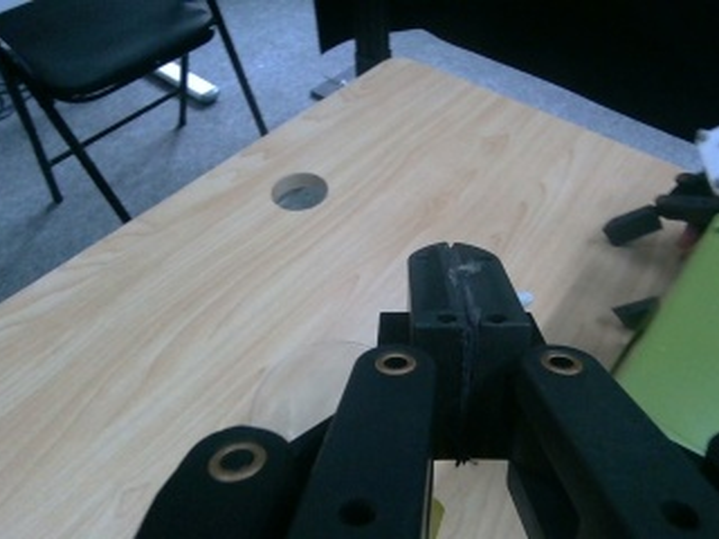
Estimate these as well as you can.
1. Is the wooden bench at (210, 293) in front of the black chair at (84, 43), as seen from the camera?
Yes
